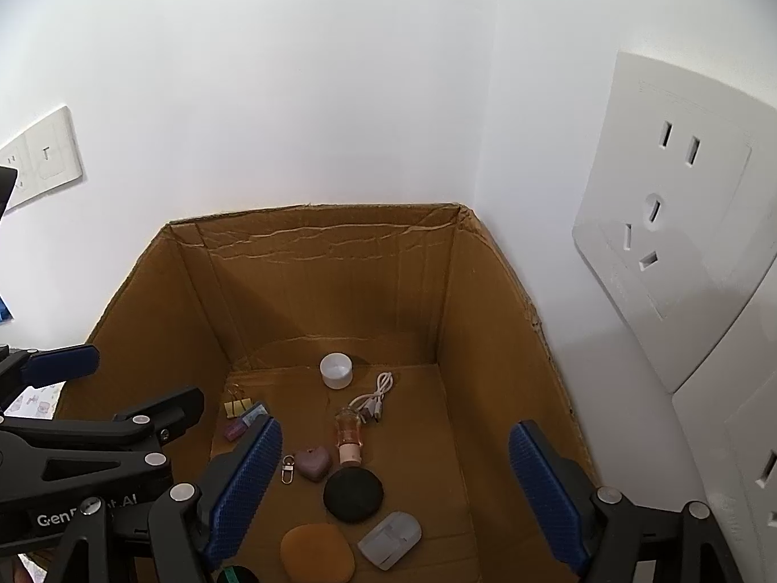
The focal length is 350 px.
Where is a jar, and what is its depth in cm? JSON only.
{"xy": [337, 370], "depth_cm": 38.5}
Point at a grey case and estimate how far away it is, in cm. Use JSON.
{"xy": [389, 538], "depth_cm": 27.0}
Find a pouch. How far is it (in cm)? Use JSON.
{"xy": [317, 554], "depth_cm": 25.5}
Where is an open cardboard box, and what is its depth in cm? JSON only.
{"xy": [506, 321], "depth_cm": 21.8}
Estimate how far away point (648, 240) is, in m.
0.09
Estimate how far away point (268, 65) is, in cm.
20.3
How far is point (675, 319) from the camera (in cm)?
7.8
